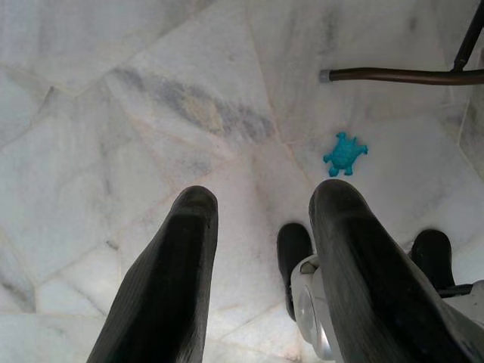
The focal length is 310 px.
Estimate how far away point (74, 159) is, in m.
0.68
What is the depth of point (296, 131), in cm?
62.5
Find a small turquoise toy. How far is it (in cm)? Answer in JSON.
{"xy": [345, 153], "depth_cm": 61.2}
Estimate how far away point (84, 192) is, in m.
0.67
